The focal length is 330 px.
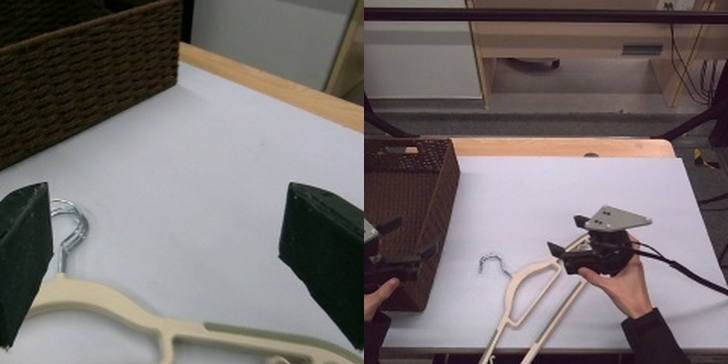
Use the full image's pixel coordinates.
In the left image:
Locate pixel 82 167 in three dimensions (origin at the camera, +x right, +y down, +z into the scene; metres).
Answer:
(-0.110, -0.016, 0.353)

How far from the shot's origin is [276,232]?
29.9cm

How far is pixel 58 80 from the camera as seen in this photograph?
0.34 metres

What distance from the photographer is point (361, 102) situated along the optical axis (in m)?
1.63

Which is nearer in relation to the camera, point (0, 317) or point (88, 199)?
point (0, 317)

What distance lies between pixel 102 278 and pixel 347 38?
1.43 metres

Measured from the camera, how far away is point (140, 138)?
15.46 inches

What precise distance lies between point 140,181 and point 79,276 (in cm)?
12.0

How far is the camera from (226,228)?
0.987 ft

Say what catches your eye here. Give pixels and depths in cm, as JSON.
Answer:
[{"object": "metal hooks", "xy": [82, 226], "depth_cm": 29.3}, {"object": "brown wicker basket", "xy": [5, 84], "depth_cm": 29.7}]

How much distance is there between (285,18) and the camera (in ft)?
4.64

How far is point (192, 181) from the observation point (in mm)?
343

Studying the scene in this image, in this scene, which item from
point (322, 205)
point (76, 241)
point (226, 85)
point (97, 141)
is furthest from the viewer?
point (226, 85)

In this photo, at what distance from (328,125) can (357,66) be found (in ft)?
4.44

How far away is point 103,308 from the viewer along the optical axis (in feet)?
0.77

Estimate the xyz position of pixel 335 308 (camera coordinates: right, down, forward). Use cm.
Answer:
(3.6, 3.0, 8.4)

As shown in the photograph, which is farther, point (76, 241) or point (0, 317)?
point (76, 241)

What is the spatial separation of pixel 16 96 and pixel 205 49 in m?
1.54
